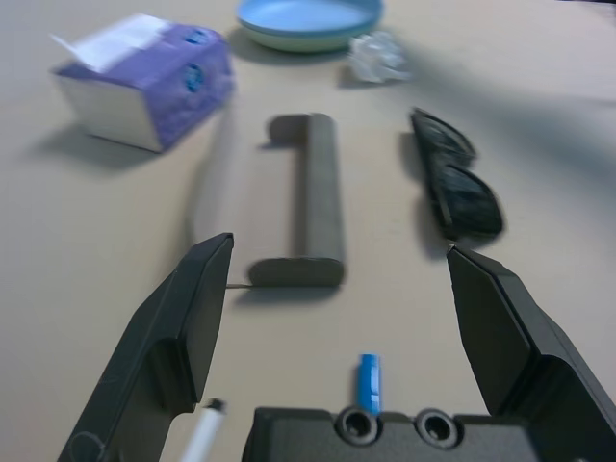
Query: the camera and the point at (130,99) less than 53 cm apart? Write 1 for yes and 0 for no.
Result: 1
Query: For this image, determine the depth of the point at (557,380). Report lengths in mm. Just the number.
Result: 78
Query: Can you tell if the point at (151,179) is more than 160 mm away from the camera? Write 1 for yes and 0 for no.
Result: 1
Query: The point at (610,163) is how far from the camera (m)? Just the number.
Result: 0.308
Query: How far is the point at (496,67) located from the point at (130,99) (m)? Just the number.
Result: 0.389
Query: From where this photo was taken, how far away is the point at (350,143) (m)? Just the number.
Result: 0.337
